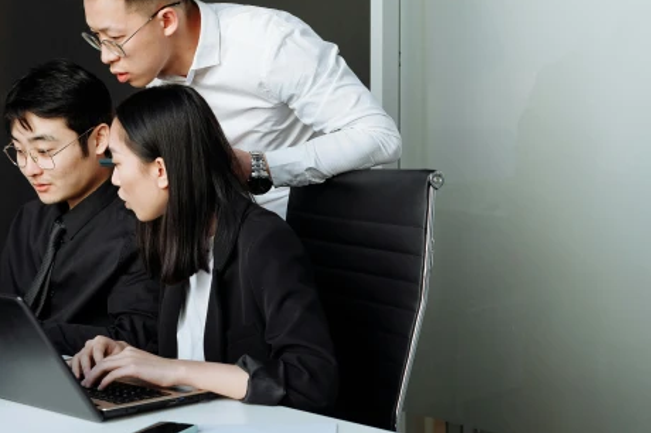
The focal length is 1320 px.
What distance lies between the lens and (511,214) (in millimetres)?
3136

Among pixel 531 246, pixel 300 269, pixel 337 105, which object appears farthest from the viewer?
pixel 531 246

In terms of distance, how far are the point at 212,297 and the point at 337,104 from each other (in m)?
0.58

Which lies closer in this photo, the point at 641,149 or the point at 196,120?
the point at 196,120

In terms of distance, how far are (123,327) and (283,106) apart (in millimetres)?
574

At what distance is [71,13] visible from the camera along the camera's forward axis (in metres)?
4.40

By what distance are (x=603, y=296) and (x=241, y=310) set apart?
3.51 ft

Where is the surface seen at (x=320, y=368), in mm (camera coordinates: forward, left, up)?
(2042, 8, -235)

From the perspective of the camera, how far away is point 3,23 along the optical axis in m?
4.68

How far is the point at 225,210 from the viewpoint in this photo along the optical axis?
2.22 m

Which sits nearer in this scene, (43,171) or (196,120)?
(196,120)

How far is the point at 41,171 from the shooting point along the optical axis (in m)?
2.74

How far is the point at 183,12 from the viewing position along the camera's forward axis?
2634 millimetres

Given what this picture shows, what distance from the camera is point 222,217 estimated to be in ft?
7.26

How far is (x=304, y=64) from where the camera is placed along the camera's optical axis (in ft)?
8.65

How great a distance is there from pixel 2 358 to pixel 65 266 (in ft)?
2.66

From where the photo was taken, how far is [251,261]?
7.14ft

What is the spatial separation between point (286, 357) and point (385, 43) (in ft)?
4.88

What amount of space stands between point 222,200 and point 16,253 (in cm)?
85

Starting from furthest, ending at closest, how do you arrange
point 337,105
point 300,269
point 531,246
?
point 531,246 → point 337,105 → point 300,269

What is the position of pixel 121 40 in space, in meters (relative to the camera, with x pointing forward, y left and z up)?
(2.56, 0.40, 0.34)

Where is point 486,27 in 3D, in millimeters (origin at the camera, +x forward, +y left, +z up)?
(3163, -386, 454)

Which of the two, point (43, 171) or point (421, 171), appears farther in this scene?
point (43, 171)
